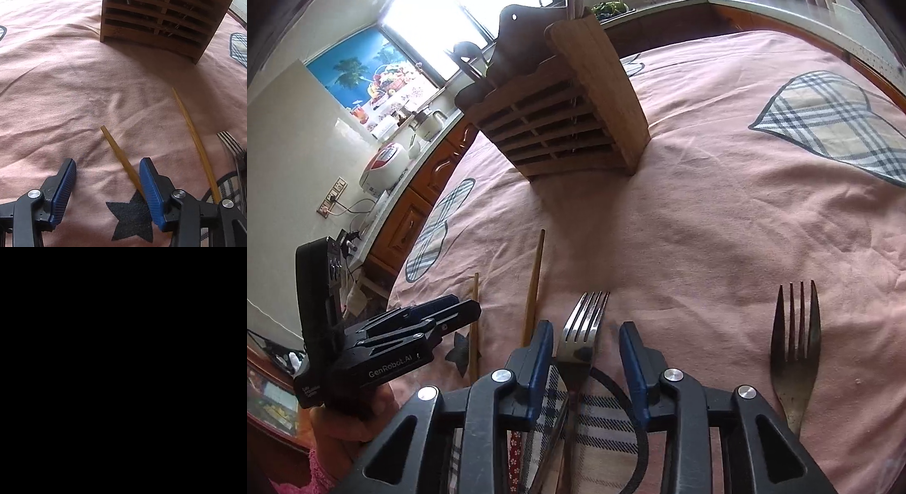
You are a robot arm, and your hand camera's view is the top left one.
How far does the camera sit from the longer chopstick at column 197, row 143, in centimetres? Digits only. 15.2
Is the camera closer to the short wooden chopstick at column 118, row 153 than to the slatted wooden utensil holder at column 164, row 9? Yes
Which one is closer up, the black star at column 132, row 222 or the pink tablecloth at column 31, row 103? black star
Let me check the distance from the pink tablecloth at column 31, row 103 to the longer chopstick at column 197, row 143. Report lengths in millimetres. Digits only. 158
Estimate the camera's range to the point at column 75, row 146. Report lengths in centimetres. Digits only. 12.8
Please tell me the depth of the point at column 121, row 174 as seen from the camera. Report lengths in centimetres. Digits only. 12.5
